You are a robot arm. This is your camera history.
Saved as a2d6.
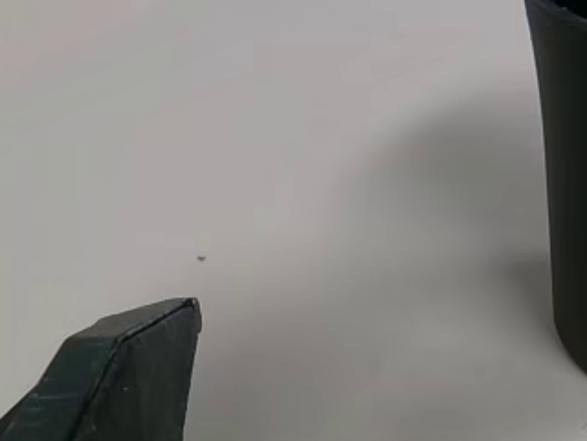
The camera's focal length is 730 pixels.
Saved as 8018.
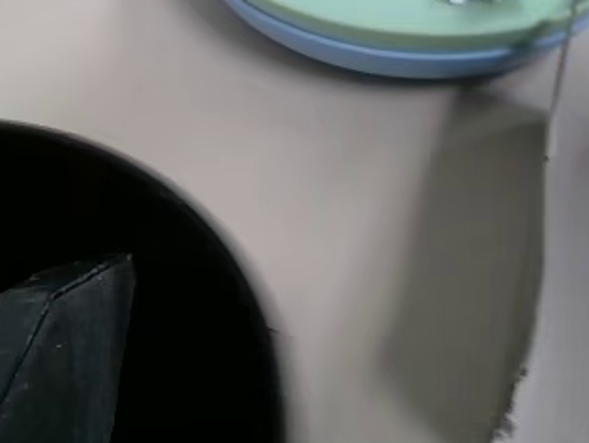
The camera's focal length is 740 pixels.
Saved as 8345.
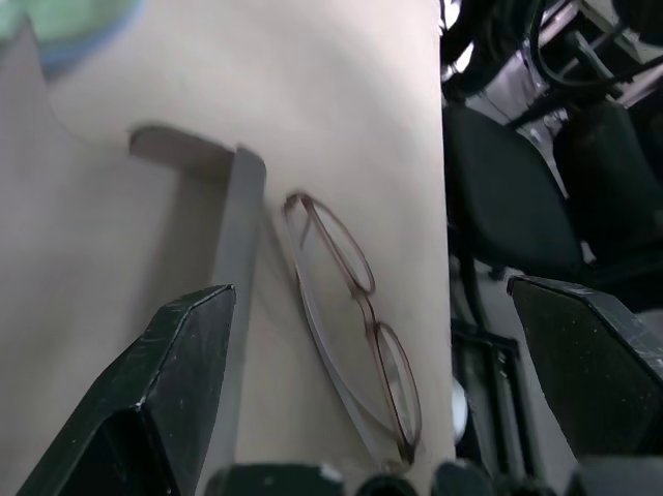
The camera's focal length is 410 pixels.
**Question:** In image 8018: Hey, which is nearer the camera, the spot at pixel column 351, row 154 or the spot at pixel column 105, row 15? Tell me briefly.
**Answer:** The spot at pixel column 351, row 154, by the look of it.

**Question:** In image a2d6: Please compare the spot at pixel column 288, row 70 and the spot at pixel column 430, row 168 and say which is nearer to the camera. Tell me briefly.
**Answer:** The spot at pixel column 430, row 168 is closer to the camera.

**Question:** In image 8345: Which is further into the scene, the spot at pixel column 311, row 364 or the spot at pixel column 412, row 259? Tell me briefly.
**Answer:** The spot at pixel column 412, row 259, it's more distant.

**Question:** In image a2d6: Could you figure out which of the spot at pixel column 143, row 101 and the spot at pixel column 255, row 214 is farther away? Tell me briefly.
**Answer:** The spot at pixel column 143, row 101 sits farther back.

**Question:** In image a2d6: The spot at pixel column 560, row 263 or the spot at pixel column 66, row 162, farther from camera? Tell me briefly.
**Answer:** Looks like the spot at pixel column 66, row 162.

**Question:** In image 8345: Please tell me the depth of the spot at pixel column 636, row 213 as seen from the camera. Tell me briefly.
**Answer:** Roughly 851 mm from the viewpoint.

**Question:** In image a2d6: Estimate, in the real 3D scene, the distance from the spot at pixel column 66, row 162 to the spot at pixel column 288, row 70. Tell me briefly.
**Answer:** It's about 91 mm.

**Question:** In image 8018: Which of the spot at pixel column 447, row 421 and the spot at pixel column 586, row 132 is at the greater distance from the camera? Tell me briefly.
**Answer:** That's the spot at pixel column 586, row 132.

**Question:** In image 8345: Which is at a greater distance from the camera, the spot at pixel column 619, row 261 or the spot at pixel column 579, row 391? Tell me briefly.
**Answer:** It would be the spot at pixel column 619, row 261.

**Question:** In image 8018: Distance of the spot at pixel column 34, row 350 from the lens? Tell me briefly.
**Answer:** About 70 mm from the camera.

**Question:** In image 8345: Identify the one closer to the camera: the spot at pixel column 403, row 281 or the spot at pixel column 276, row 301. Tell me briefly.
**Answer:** Closer: the spot at pixel column 276, row 301

